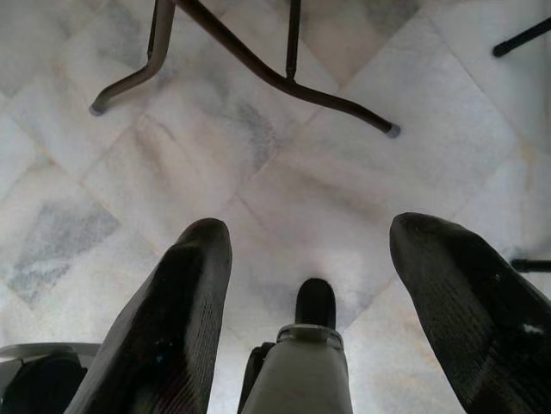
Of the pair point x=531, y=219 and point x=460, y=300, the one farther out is point x=531, y=219.
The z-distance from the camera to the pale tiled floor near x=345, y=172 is 65.0 centimetres.
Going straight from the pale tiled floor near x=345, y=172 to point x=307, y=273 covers 19.9 centimetres.
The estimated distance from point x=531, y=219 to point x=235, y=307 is 55.1 centimetres.
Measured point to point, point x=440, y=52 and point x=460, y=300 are 73.7 centimetres apart.
